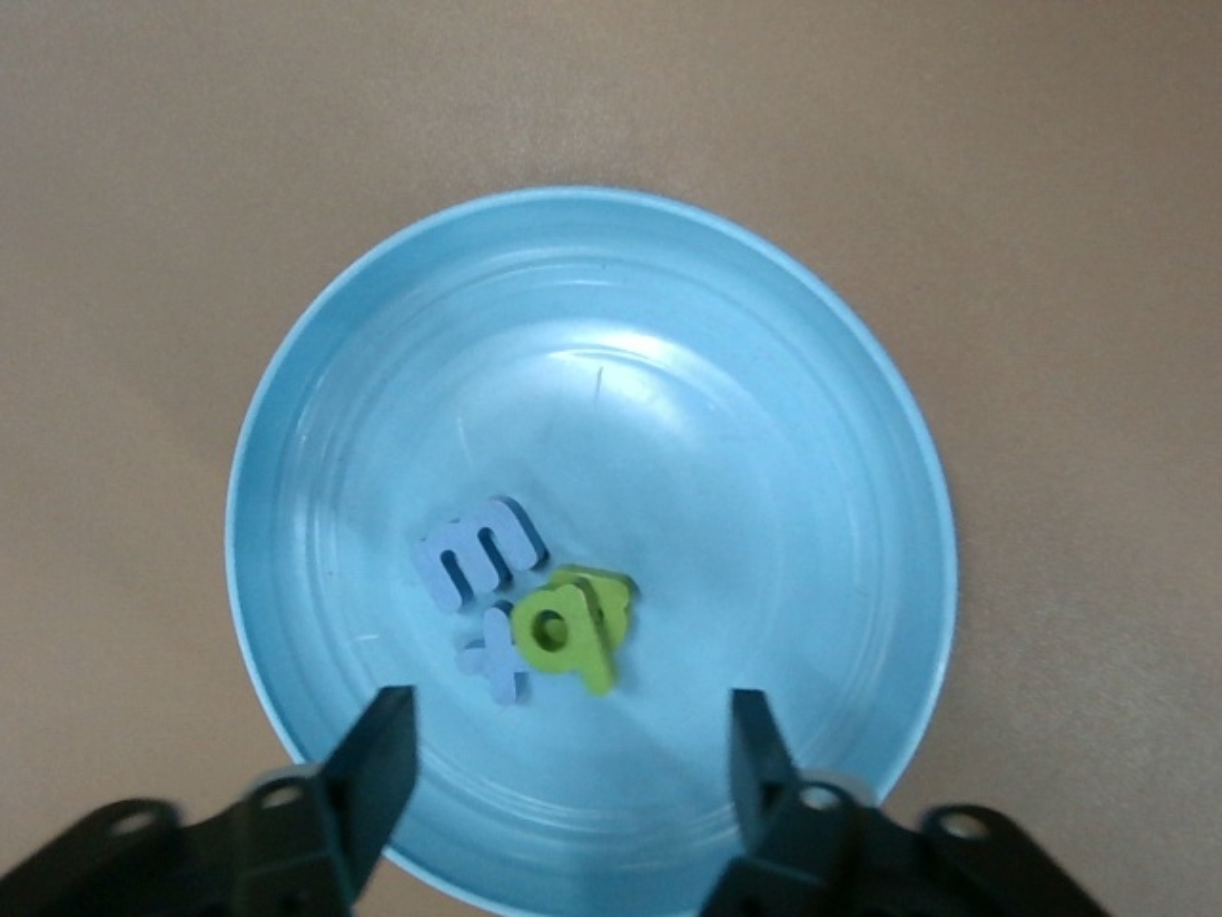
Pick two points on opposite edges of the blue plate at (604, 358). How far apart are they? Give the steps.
Physical span ~ 19.7 cm
Edges: (279, 734), (888, 362)
Apparent span = sqrt((888 - 279)**2 + (734 - 362)**2) = 714 px
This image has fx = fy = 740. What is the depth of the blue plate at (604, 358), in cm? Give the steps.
Depth = focal length * physical span / apparent span = 740 * 19.7 / 714 = 20.4 cm
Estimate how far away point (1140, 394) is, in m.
0.188
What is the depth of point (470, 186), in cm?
21.7
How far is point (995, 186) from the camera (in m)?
0.190
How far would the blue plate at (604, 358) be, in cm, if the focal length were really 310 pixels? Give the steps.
Depth = focal length * physical span / apparent span = 310 * 19.7 / 714 = 8.6 cm
